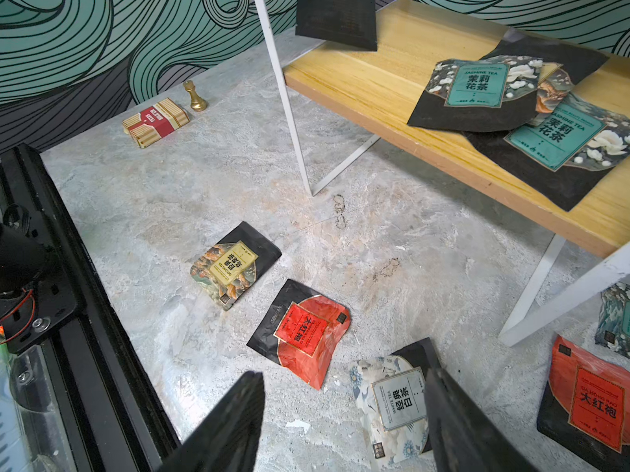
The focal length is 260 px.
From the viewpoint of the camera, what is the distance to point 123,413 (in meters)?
0.27

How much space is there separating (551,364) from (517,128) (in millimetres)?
214

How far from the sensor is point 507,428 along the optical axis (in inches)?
8.56

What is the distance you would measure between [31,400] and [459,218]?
0.49 meters

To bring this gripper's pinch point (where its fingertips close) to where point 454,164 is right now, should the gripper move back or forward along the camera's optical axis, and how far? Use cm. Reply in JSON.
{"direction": "forward", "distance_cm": 7.0}

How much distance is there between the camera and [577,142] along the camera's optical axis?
149 millimetres

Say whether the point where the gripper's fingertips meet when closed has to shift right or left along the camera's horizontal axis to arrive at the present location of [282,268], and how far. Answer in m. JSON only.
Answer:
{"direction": "left", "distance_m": 0.047}

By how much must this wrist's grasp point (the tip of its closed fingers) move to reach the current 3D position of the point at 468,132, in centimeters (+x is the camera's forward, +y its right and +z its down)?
(7.6, 9.6, -11.6)

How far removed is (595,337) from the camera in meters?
0.24

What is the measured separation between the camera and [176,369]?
286 millimetres

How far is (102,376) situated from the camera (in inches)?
11.39

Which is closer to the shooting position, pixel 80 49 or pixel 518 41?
pixel 518 41

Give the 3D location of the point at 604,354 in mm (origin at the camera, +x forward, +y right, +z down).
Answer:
(229, 278, 106)

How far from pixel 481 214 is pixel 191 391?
14.84 inches

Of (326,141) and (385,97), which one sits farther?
(326,141)

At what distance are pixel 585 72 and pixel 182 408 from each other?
419 mm

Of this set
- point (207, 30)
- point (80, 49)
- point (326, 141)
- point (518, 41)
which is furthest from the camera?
point (207, 30)

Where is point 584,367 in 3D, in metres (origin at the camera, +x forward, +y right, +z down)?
(0.223, 0.249, 0.114)

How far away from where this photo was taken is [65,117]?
0.55 m

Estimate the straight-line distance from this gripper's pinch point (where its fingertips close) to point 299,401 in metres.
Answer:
0.19

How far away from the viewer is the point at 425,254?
30.8 cm

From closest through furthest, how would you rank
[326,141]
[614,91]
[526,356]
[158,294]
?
[614,91]
[526,356]
[158,294]
[326,141]

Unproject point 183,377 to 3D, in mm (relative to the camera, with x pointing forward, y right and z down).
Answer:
(282, -130, 133)

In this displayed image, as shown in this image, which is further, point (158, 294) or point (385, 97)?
point (158, 294)

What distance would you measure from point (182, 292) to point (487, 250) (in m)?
0.36

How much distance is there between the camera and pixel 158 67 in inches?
23.70

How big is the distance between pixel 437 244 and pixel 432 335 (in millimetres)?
102
